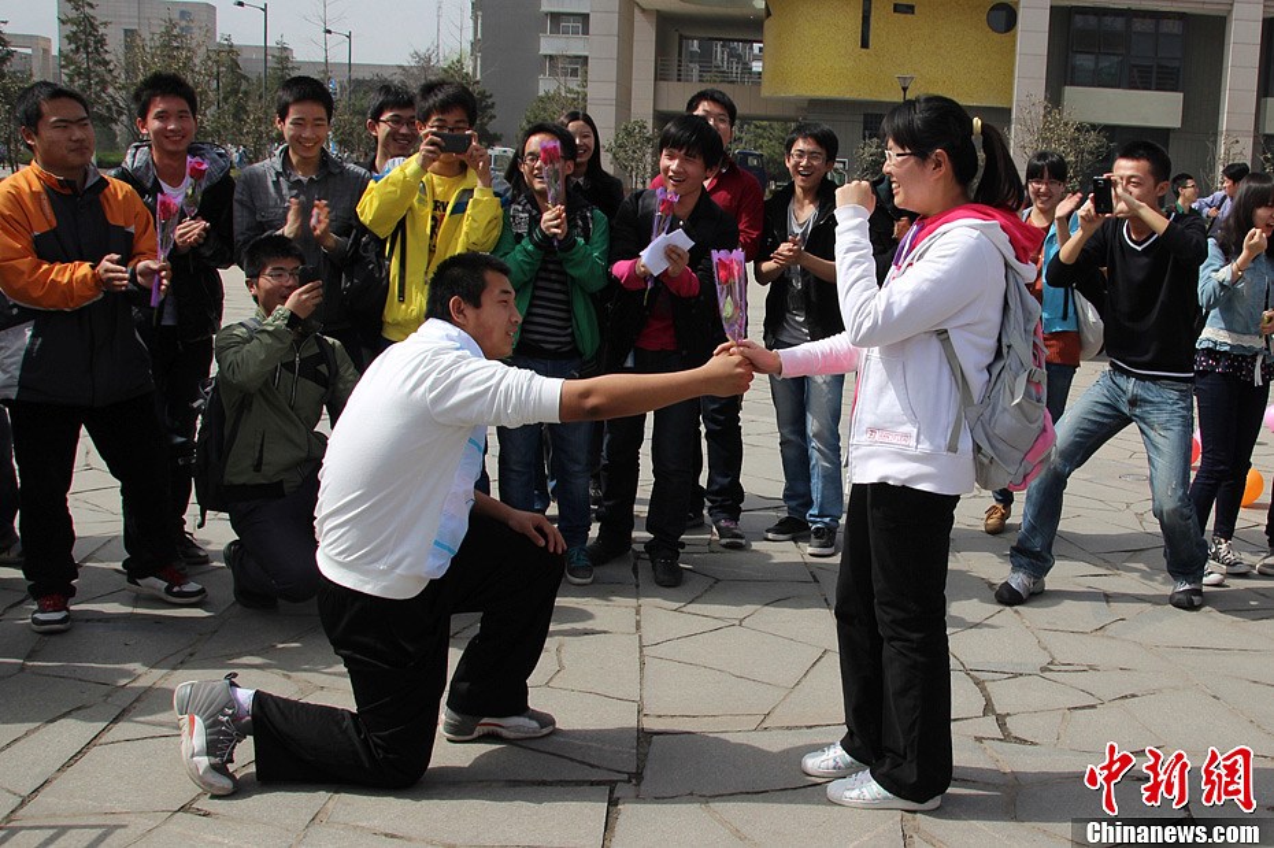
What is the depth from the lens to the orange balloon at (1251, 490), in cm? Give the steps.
Opposite edges: (1256, 468), (1248, 508)
Physical span across the view ≈ 24.3 cm
Span in pixels = √((1256 − 1248)² + (508 − 468)²) = 41 px
Focal length ≈ 1210 px
Distance from the camera = focal length × physical span ÷ span in pixels = 1210 × 24.3 ÷ 41 = 717.1 cm
